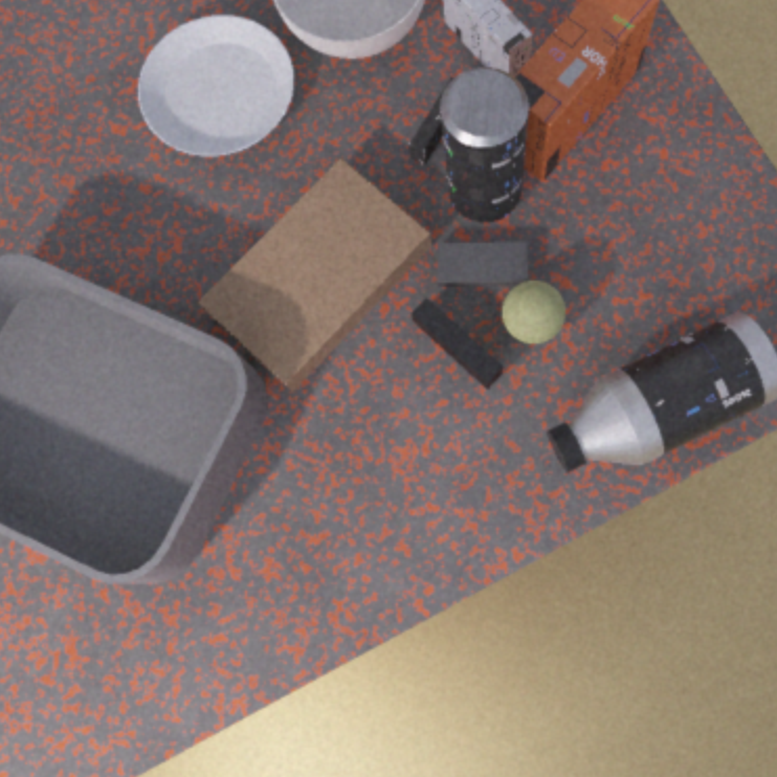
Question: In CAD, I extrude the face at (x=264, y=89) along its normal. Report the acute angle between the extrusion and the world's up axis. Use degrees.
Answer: 1°

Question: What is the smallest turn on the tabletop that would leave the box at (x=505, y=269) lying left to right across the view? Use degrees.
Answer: 1°

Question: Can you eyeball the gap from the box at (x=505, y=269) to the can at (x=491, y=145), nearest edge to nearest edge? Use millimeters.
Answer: 17 mm

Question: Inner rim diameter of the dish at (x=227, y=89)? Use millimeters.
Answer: 113 mm

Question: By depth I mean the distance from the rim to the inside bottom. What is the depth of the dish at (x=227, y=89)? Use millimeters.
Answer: 14 mm

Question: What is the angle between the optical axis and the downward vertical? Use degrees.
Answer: 13°

